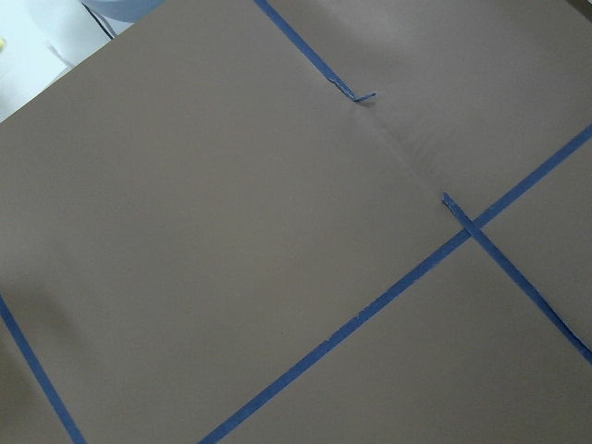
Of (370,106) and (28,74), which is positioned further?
(28,74)

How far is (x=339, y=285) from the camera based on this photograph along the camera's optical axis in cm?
39.4

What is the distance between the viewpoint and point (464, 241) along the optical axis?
15.42 inches

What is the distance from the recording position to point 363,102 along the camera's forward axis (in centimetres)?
42.9

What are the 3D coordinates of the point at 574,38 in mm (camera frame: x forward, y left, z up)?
(422, -275, 184)

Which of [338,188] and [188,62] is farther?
[188,62]

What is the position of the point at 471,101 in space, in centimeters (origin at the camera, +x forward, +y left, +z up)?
(41.9, -17.0, 12.0)

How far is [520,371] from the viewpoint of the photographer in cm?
36.5

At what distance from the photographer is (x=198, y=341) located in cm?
39.5

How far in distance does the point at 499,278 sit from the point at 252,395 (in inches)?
9.57

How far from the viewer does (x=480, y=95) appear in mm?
419

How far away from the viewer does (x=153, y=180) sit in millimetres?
432

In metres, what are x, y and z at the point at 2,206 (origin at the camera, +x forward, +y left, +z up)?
(0.442, 0.303, 0.018)

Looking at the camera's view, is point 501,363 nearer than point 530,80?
Yes

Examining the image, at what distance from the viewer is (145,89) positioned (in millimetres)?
454

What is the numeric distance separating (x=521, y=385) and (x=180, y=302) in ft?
1.011

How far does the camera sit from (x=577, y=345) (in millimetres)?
365

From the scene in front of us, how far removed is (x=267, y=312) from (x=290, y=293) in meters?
0.027

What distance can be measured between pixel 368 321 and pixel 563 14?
0.363 m

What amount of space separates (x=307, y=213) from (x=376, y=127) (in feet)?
0.357

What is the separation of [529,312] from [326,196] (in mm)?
206

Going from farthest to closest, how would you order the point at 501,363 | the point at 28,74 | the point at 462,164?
the point at 28,74
the point at 462,164
the point at 501,363

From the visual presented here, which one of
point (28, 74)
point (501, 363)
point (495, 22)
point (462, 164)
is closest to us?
point (501, 363)
